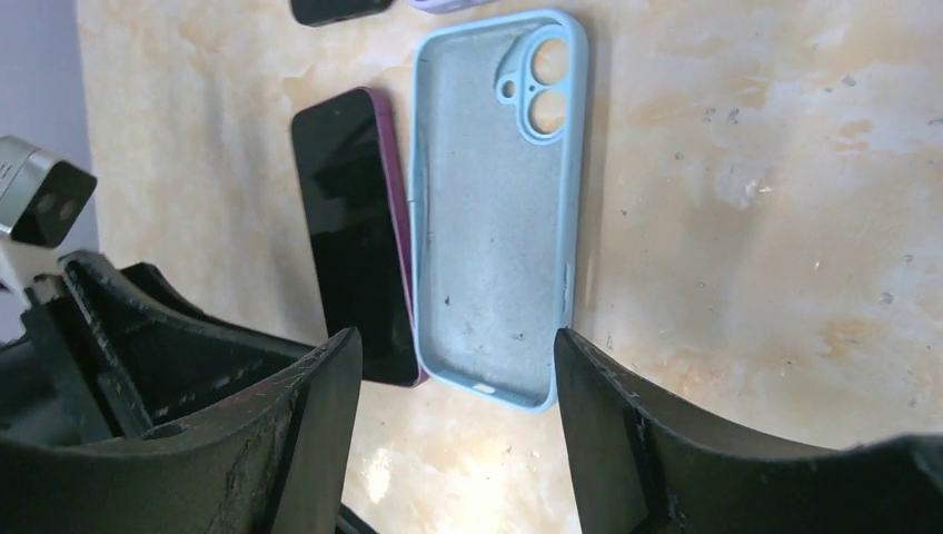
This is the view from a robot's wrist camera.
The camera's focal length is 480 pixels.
### quick check: the phone at (341, 130) left or right of the tool tip
left

### Forward distance along the gripper's pointing direction, fingertips to the lilac case at (381, 102)?
4.8 inches

### How far apart sideways are the gripper tips and the light-blue case at (493, 169), and in what direction?
right 0.5 inches

### quick check: the lilac case at (381, 102) left or right of the tool tip
left

### What's the distance from my viewpoint to the light-blue case at (493, 169)?
7.8 inches

### how far ahead along the gripper direction is the phone at (341, 130)
4.9 inches

